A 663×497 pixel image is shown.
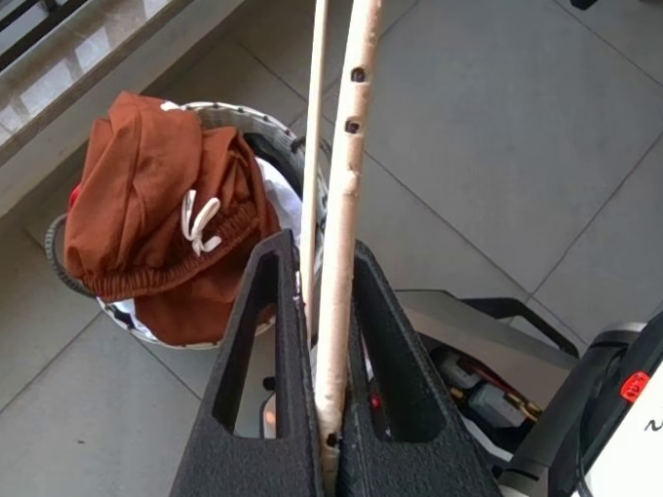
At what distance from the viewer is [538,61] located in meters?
1.539

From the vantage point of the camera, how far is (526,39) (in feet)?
5.077

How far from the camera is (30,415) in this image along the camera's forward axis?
3.673ft

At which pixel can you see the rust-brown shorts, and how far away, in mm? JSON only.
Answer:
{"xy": [159, 211], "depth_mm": 774}

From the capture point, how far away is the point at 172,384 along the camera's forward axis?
1197 mm

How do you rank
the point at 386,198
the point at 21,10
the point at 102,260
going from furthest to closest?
the point at 386,198
the point at 21,10
the point at 102,260

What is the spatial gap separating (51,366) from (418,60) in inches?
40.36

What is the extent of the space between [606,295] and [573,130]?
1.246 ft

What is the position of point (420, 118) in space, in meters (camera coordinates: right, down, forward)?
(0.191, -0.284, 1.442)

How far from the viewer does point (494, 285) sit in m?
1.376

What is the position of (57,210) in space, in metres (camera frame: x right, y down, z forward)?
(-0.548, -0.076, 1.214)

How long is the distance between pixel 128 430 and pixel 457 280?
73.3 cm

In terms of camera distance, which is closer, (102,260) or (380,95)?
(102,260)

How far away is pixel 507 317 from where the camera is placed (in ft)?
3.634

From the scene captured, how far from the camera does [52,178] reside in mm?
1195

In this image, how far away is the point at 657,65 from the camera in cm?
160.2

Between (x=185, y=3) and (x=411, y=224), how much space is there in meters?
0.628

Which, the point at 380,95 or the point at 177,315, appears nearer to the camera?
the point at 177,315
